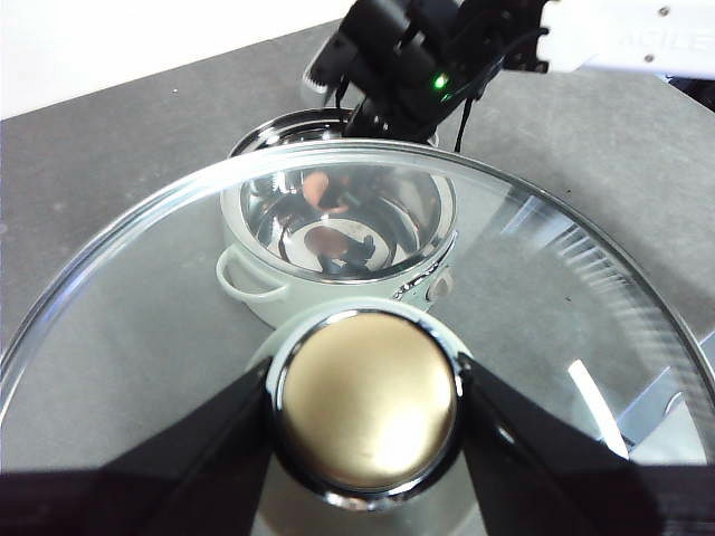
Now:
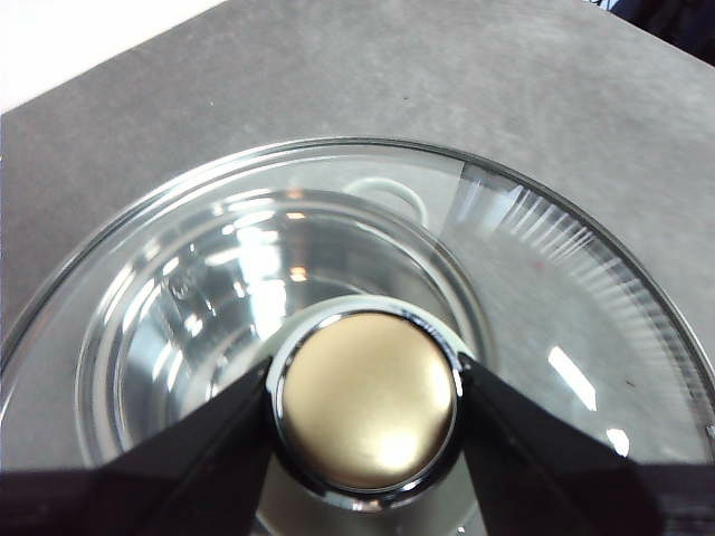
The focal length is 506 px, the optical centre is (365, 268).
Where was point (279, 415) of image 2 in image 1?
moved
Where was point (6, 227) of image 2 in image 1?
[171, 130]
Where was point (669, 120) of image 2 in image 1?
[662, 143]
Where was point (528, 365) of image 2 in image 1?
[499, 273]
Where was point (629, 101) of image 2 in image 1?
[632, 126]
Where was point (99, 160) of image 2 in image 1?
[236, 102]
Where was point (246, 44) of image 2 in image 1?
hidden
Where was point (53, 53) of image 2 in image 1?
[219, 30]
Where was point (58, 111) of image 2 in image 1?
[215, 69]
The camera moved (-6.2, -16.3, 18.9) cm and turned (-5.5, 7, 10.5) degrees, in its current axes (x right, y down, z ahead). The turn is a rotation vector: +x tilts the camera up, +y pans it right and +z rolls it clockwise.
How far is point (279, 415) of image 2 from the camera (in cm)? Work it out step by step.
Same point in image 1: it moved, so can't triangulate
Depth by eye ≈ 10.3 cm
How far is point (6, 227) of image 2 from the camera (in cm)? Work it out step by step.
Same point in image 1: (171, 130)
Lens distortion: small
With the camera's turn undone = (171, 130) rotated by (5.5, -7, -10.5) degrees = (60, 114)
Shift in y = 114 - 227 = -113 px
Pixels from centre = 114 - 268 = -154 px
Depth = (focal length * move down - pixels from centre * move ahead) / shift = (506 * (-16.3) - (-154) * 18.9) / (-113) = (-8247.8 - (-2910.6)) / (-113) = -5337.2 / (-113) = 47.2 cm
